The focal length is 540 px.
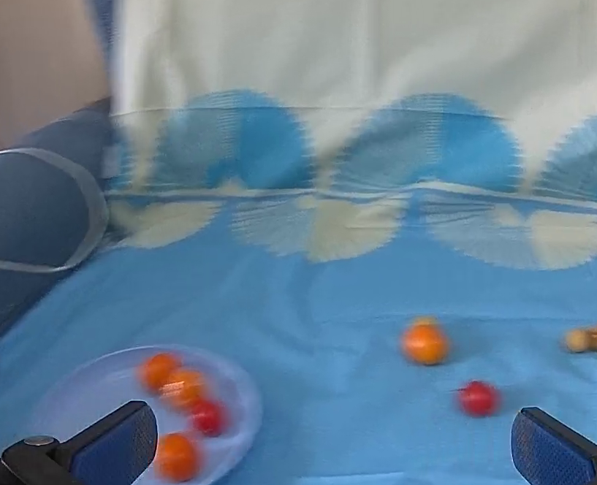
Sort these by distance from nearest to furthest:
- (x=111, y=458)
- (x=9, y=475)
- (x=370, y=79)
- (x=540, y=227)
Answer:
1. (x=9, y=475)
2. (x=111, y=458)
3. (x=540, y=227)
4. (x=370, y=79)

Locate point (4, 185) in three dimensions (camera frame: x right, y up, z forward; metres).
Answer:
(-0.373, 0.076, 0.622)

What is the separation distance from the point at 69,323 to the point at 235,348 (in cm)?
21.3

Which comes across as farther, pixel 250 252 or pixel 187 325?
pixel 250 252

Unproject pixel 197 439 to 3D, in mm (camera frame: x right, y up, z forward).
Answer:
(-84, -159, 423)

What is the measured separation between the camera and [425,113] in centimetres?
74.1

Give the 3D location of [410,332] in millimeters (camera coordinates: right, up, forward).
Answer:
(105, -85, 505)

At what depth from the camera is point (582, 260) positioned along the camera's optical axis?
2.037 feet

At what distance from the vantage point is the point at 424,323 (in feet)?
1.674

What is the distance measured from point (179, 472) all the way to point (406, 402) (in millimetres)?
200

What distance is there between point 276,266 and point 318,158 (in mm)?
202

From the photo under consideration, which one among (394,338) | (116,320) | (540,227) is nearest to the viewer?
(394,338)

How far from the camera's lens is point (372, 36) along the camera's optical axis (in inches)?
28.83

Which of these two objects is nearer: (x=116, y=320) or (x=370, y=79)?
(x=116, y=320)

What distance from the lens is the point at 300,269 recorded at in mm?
656

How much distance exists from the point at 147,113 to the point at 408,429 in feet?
2.002

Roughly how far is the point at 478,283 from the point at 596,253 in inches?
7.12

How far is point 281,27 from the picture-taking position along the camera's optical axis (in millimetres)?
752

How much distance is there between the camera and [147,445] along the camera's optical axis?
0.123 meters

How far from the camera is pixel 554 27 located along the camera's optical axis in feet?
2.213

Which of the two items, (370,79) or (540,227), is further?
(370,79)

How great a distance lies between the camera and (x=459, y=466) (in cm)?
37.5

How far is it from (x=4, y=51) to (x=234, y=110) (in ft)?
2.127
